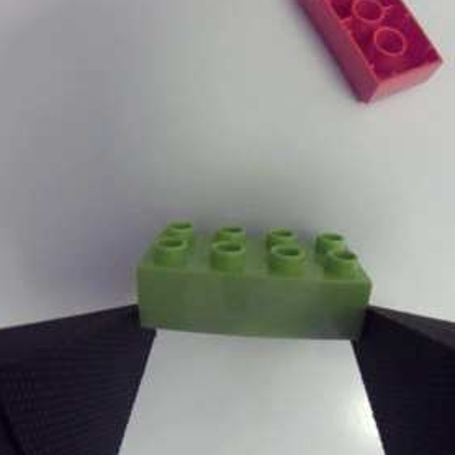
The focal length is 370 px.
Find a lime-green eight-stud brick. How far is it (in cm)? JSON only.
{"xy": [254, 283], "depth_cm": 10.2}
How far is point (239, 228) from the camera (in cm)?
12.8
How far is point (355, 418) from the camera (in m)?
0.131
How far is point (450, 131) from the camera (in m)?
0.141
